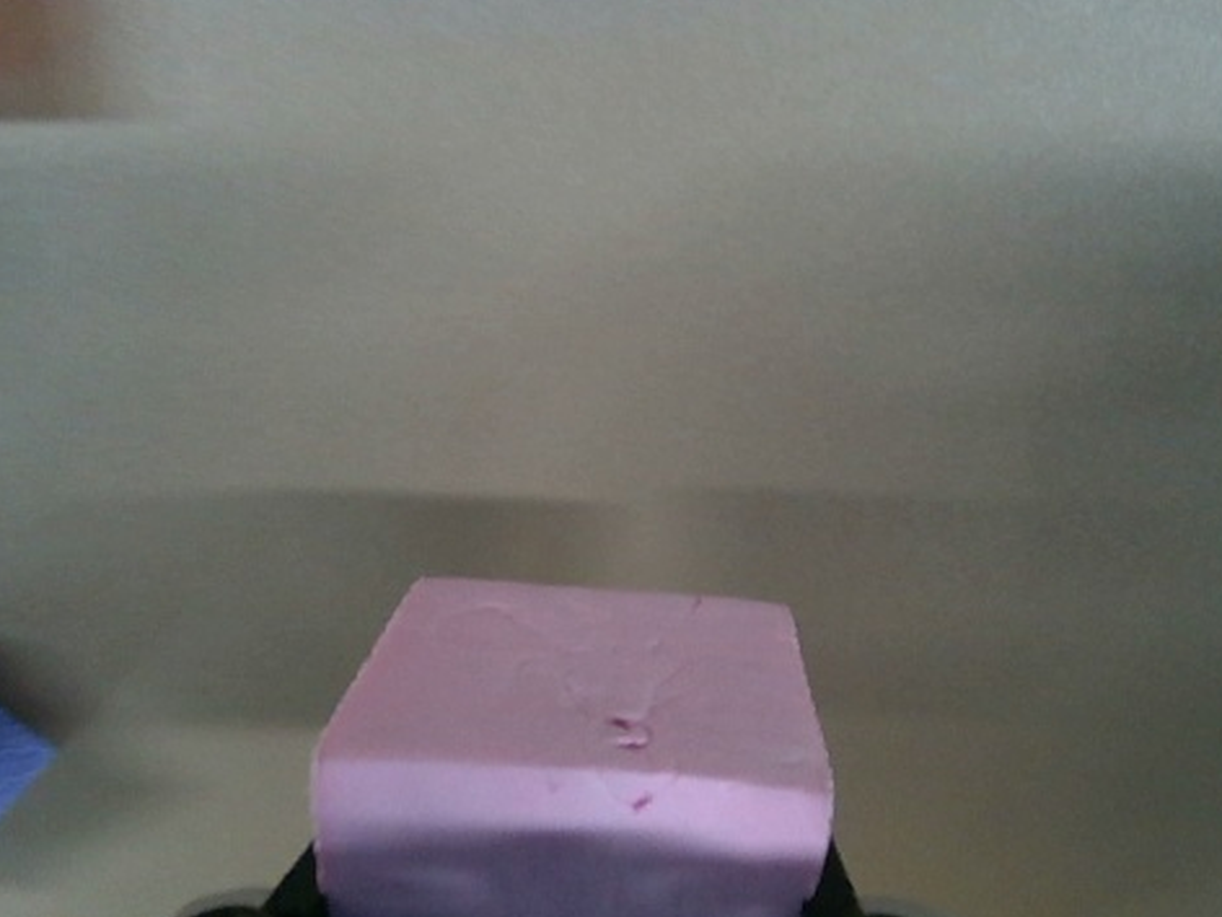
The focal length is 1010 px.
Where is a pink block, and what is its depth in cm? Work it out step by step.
Pixel: (576, 783)
Endpoints: (317, 840), (827, 840)
Size in pixels = 827 - 317 = 510 px
True size ≈ 6.3 cm
Distance from the camera = focal length × true size / size in pixels = 1010 × 6.3 / 510 = 12.5 cm
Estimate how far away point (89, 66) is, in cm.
20.9
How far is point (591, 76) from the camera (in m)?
0.211
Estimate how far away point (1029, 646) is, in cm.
26.4
